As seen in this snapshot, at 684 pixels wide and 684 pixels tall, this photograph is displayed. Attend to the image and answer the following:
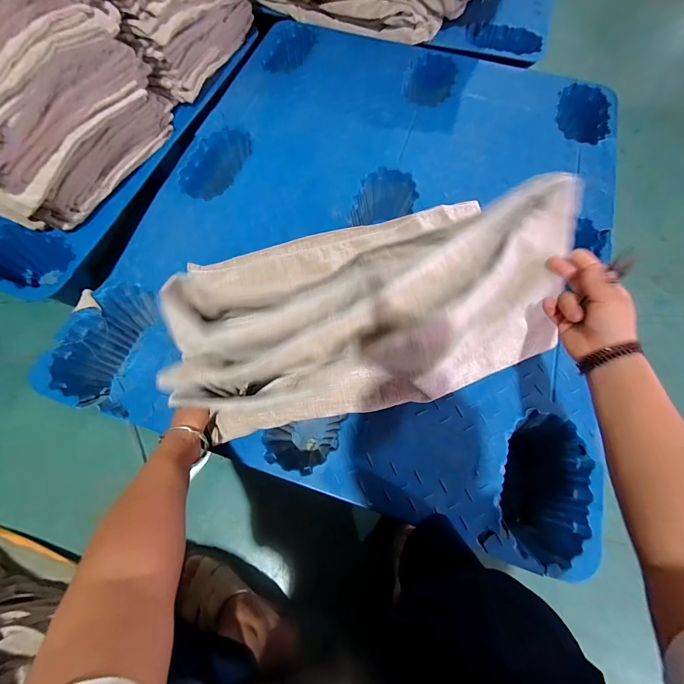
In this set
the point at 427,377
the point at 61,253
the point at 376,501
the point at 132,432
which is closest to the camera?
the point at 427,377

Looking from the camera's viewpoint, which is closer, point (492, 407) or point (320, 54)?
point (492, 407)

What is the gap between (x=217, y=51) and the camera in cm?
85.5

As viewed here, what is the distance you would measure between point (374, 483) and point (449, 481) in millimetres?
124

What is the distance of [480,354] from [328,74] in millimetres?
916

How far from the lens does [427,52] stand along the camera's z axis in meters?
0.952

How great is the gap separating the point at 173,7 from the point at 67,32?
0.258 metres

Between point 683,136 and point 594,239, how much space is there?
2.691 feet

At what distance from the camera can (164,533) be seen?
337 mm

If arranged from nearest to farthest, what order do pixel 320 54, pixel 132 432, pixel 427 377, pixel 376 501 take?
pixel 427 377
pixel 376 501
pixel 132 432
pixel 320 54

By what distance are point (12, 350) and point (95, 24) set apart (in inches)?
26.54

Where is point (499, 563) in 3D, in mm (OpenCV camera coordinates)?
(239, 337, 515)

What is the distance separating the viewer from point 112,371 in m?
0.748

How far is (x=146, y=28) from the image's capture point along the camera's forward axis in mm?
700

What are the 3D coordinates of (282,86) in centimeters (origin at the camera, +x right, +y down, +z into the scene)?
(-16.3, -69.2, 91.8)

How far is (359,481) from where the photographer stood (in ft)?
1.837

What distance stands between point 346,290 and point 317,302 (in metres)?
0.039

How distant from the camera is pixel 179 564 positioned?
1.098ft

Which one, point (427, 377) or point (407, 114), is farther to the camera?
point (407, 114)

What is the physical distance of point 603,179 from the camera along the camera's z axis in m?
0.762

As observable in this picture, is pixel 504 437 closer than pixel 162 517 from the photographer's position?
No

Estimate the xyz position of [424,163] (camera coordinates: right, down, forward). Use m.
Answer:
(0.197, -0.426, 0.809)

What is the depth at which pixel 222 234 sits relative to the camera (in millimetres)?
731
